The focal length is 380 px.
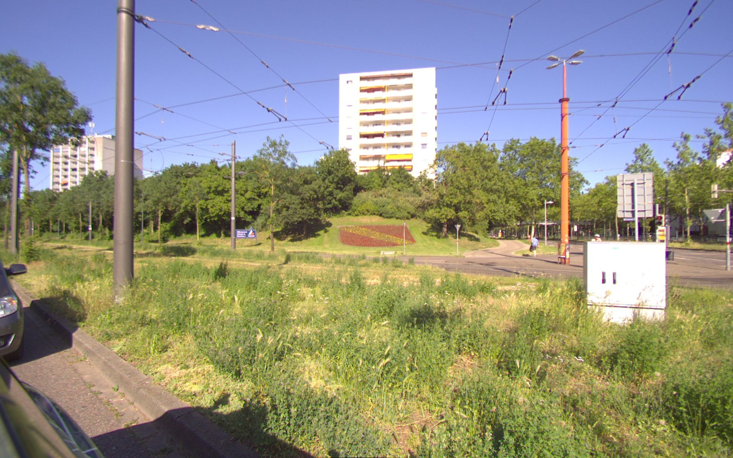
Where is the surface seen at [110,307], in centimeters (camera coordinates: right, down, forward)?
(-435, 135, 662)

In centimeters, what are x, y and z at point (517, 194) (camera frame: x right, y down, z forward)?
(2955, -613, 7175)

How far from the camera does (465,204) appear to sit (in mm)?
45421

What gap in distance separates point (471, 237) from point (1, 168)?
48.2 metres

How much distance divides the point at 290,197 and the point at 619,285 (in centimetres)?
4045

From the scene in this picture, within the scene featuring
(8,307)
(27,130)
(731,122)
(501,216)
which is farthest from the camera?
(501,216)

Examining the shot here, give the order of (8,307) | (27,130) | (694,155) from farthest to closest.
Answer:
(694,155) → (27,130) → (8,307)

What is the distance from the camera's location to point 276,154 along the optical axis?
2578 cm

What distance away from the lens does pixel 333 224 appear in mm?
52577

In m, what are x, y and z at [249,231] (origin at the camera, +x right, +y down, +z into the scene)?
(-13.47, 0.42, 45.87)

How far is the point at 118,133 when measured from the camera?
7.01m

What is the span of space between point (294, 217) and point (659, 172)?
49726 mm

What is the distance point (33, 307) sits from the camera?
7604 mm

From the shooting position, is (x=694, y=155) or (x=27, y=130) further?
(x=694, y=155)

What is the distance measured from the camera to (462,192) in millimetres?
44289

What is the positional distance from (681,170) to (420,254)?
108ft

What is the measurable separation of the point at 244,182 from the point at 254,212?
512 centimetres

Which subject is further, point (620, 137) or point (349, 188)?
point (349, 188)

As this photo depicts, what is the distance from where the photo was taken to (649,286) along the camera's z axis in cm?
631

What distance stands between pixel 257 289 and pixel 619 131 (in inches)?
568

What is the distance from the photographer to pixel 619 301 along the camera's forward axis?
646cm

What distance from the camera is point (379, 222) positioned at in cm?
5256
